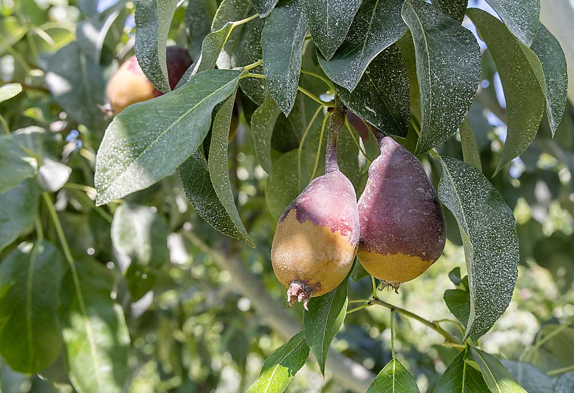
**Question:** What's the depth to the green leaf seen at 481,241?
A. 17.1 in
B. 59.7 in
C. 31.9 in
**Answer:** A

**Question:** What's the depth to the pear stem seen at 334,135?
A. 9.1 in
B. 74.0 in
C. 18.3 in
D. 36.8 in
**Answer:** C

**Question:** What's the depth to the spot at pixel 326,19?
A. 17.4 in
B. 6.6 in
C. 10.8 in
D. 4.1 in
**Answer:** A

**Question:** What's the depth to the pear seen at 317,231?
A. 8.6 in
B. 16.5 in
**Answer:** B

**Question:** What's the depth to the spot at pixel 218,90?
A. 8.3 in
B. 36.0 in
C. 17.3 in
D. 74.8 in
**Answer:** C

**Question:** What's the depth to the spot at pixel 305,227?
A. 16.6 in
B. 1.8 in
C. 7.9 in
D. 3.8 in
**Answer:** A

